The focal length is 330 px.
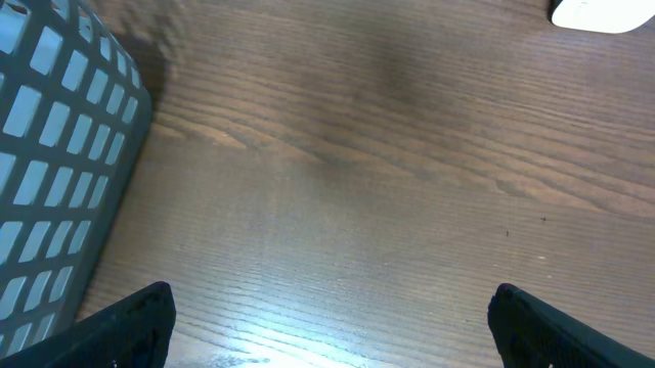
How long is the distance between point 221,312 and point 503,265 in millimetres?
264

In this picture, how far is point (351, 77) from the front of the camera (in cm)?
33.6

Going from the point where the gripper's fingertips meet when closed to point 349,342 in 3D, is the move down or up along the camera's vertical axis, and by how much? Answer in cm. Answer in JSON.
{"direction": "down", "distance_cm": 10.9}

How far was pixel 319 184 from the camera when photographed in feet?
1.049

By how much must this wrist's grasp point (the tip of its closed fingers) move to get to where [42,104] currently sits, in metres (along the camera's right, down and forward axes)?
(-0.160, -0.079, 0.089)

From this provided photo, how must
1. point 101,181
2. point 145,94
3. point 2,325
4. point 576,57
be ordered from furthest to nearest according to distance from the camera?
point 576,57 > point 145,94 > point 101,181 > point 2,325

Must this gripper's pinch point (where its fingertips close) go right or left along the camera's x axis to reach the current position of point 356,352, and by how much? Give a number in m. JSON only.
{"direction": "right", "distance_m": 0.024}

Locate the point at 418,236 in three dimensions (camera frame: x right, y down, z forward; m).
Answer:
(0.082, 0.048, 0.313)

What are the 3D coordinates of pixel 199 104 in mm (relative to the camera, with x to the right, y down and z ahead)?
(-132, -81, 331)

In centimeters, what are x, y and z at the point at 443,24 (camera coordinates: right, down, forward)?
(11.8, -16.8, 34.4)

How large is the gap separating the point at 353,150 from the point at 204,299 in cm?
19.7

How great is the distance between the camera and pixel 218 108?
0.330m

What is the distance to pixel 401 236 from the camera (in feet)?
1.026

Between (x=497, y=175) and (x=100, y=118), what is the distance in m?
0.341

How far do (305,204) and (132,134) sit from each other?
16.5 centimetres

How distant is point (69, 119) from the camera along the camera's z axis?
206mm

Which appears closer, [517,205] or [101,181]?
[101,181]

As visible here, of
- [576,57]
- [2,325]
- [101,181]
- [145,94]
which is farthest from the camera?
[576,57]

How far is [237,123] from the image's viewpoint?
32.8 cm

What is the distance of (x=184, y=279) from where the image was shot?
1.007 ft

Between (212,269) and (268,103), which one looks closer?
(212,269)

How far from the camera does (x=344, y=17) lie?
34.5 centimetres

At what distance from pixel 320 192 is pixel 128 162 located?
0.587 feet

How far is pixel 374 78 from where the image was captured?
13.21 inches

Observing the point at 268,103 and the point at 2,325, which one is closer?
the point at 2,325

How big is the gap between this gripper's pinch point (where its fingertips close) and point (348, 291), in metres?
0.221

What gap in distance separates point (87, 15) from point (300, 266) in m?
0.245
